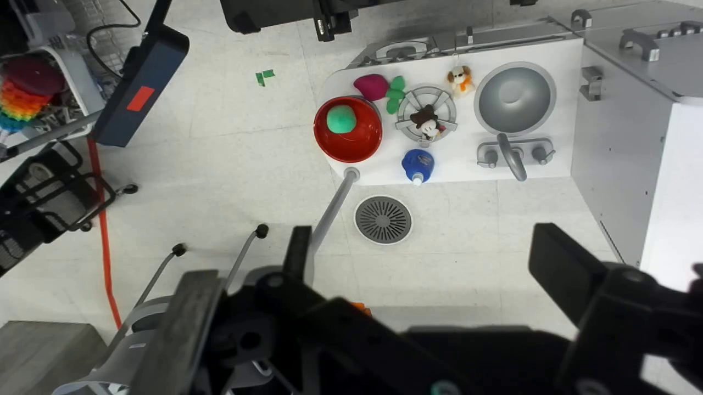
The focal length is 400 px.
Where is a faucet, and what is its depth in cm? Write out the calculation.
Location: (511, 155)
Opposite edges: (500, 132), (523, 180)
Apparent span = √((523 − 500)² + (180 − 132)²) = 53 px
Real span ≈ 10.8 cm
Depth = focal length × real span ÷ apparent span = 400 × 10.8 ÷ 53 = 81.5 cm
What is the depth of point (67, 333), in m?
2.520
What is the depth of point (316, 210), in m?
1.711
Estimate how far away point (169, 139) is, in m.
1.695
